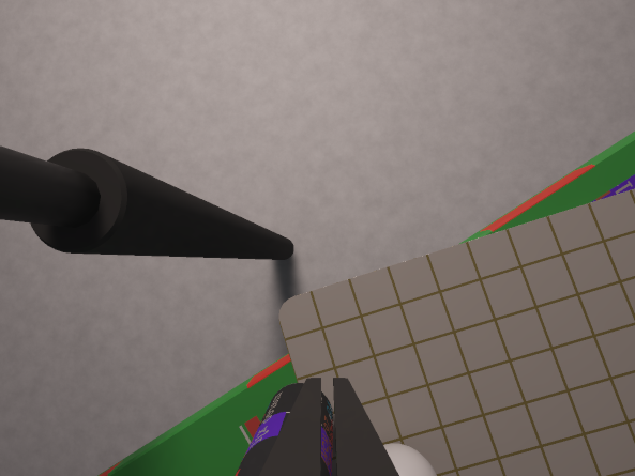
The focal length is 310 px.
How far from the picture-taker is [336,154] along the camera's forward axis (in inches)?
48.54

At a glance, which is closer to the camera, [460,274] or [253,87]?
[460,274]

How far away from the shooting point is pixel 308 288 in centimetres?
119.9

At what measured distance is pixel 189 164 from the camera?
127.3 centimetres

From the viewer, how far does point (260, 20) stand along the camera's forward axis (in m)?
1.300

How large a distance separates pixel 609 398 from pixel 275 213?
109.4 cm

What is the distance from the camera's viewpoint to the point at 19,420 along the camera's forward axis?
4.060ft

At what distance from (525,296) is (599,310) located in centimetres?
5.6

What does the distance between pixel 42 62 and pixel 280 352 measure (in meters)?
1.629

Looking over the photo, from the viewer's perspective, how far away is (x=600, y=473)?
0.231 meters

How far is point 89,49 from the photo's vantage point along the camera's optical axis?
1.345 meters

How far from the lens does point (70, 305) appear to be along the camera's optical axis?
49.64 inches

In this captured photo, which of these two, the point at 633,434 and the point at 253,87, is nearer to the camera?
the point at 633,434

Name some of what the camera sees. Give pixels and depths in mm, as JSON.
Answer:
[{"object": "ball", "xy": [414, 471], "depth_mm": 200}]

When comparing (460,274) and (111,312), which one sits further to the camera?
(111,312)

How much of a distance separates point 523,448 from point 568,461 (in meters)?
0.033

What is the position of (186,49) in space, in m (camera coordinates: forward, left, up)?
(1.313, 0.557, 0.803)

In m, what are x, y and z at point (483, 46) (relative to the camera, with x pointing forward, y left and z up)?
(1.226, -0.660, 0.761)
